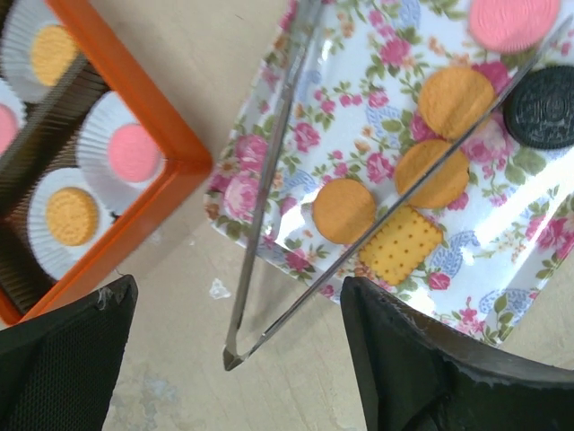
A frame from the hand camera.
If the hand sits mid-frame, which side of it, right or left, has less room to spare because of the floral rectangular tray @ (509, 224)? right
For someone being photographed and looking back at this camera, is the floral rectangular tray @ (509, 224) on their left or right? left
